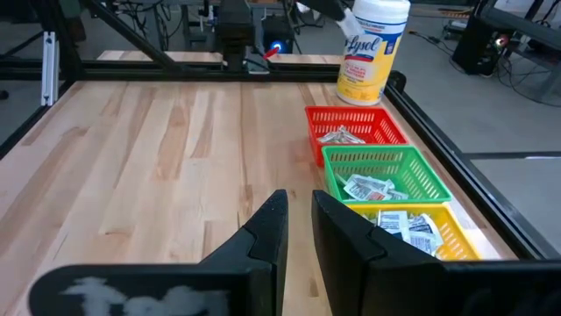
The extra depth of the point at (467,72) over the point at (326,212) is 316.8 centimeters.
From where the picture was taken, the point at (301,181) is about 45.1 centimeters away.
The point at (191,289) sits 3.5 centimeters from the camera.
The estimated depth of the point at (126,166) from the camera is 44.6 centimeters.
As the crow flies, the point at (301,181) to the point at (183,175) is 18.4 centimeters.
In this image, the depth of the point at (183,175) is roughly 44.1 centimeters.
